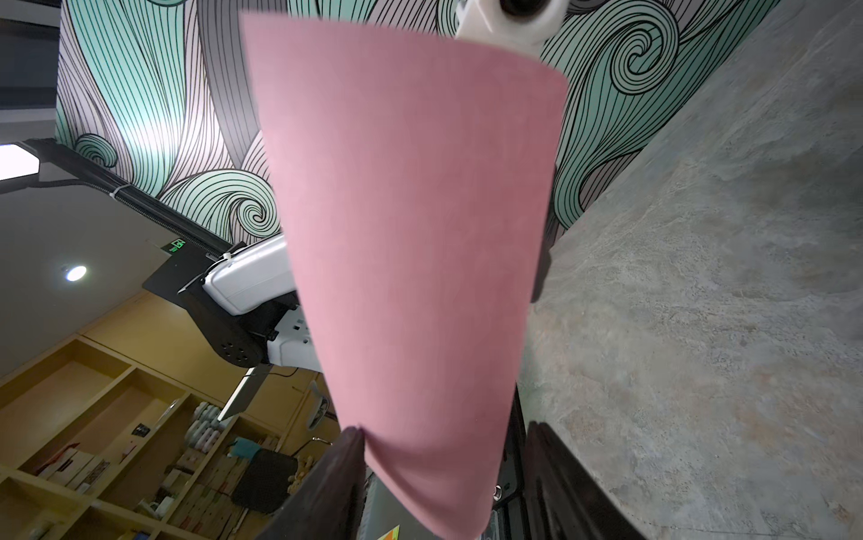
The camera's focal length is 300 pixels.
How far off is the pink paper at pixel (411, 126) from the hand's fingertips?
approximately 0.085 meters
